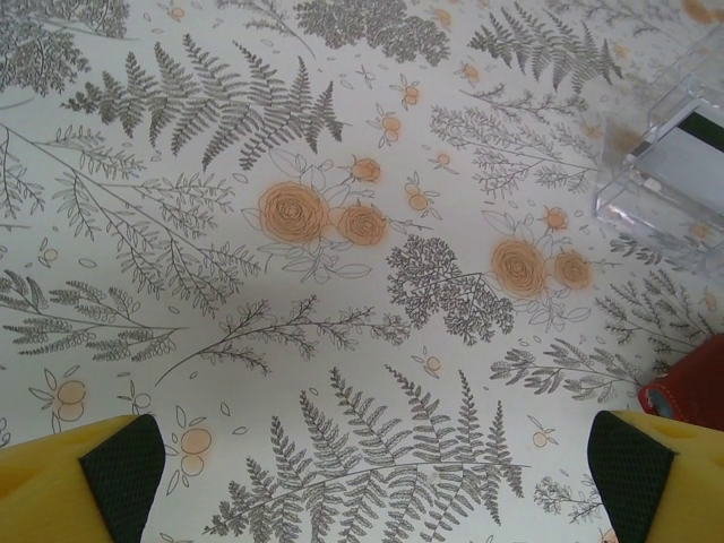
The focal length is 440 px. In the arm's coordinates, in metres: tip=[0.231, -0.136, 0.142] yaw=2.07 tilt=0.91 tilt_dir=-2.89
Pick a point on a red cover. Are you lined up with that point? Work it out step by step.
Red cover: pixel (692, 387)
Spot straight below the gripper: (289, 451)
Gap right in the image ≈ 0.237 m
Gap up in the image ≈ 0.035 m
Image right, in the arm's axes = (cos(yaw), sin(yaw)) = (cos(2.07), sin(2.07)) = (-0.479, 0.878)
Image up, in the arm's axes = (-sin(yaw), cos(yaw)) = (-0.878, -0.479)
Move = gap right × image right + gap up × image up = 0.237 × (-0.479, 0.878) + 0.035 × (-0.878, -0.479) = (-0.144, 0.191) m
Target = tip + move = (0.231, -0.136) + (-0.144, 0.191) = (0.087, 0.055) m
Length of the move = √((-0.144)² + 0.191²) = 0.239 m
Lined up (within 0.02 m)? 0.239 ≥ 0.02, so no
